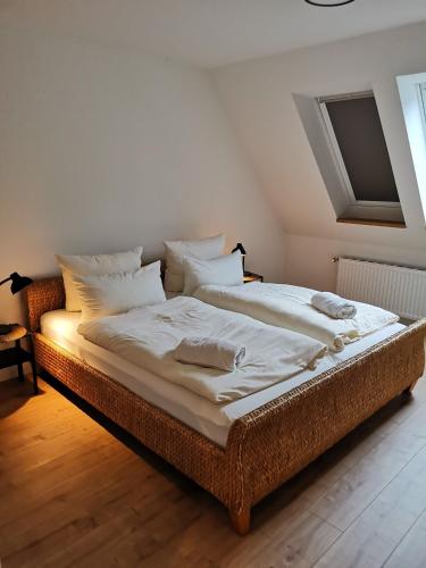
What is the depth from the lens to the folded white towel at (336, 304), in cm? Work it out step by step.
Edge pixels: (312, 296), (354, 315)
Physical size parallel to the image plane: about 30.9 cm
Size in the image = sqrt((354 - 312)^2 + (315 - 296)^2) = 46 px
Focal length: about 440 px
Distance = focal length * physical size / size in the image = 440 * 30.9 / 46 = 295.6 cm
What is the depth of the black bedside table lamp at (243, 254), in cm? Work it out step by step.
Edge pixels: (231, 249), (244, 270)
Physical size parallel to the image plane: about 22.6 cm
Size in the image = sqrt((244 - 231)^2 + (270 - 249)^2) = 25 px
Distance = focal length * physical size / size in the image = 440 * 22.6 / 25 = 397.8 cm
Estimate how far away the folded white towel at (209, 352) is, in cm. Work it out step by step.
Edge pixels: (176, 346), (243, 358)
Physical size parallel to the image plane: about 33.1 cm
Size in the image = sqrt((243 - 176)^2 + (358 - 346)^2) = 68 px
Distance = focal length * physical size / size in the image = 440 * 33.1 / 68 = 214.2 cm
